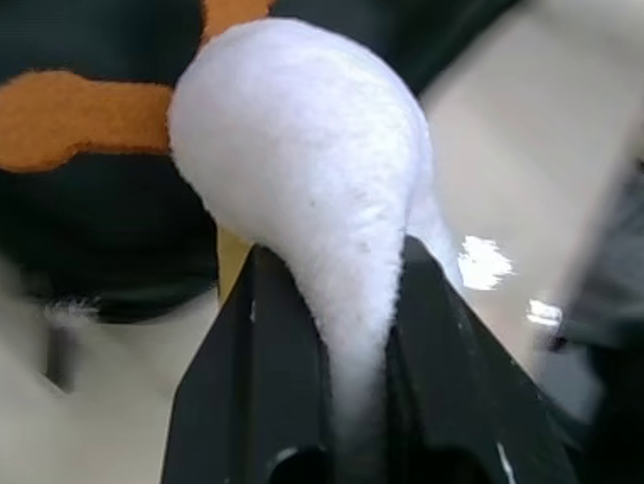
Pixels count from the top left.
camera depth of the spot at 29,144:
107 millimeters
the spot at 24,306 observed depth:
147 millimeters
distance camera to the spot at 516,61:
273 millimeters
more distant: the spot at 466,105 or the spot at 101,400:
the spot at 466,105
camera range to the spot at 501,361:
68 millimeters
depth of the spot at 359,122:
75 millimeters
